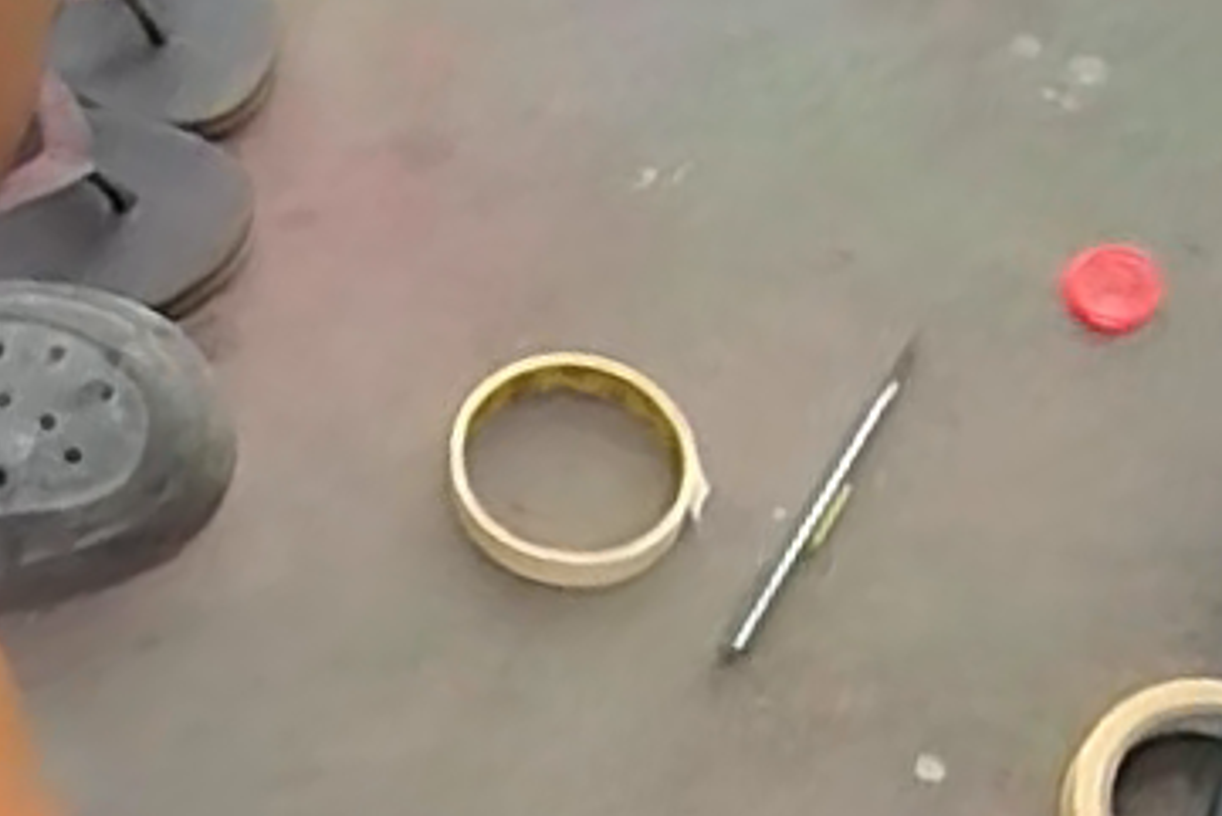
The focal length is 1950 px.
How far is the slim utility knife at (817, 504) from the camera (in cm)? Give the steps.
Edges: (915, 353), (725, 668)
True size across the view ~ 12.9 cm
Size in the image = sqrt((915 - 725)**2 + (668 - 353)**2) = 368 px
Distance from the camera = focal length * true size / size in the image = 1950 * 12.9 / 368 = 68.4 cm
